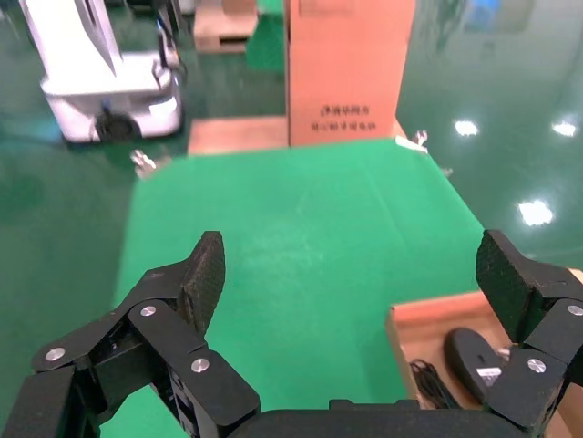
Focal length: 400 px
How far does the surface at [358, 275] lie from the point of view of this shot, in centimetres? I'd estimate 58.9 cm.
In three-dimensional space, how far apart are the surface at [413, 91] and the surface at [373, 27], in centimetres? Estimated: 123.1 cm.
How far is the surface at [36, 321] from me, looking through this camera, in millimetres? I'd estimate 1399 mm.
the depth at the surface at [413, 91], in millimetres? 2363 mm, roughly.
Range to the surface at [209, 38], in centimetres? The surface at [209, 38] sits about 301.3 cm away.
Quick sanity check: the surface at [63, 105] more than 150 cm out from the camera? Yes
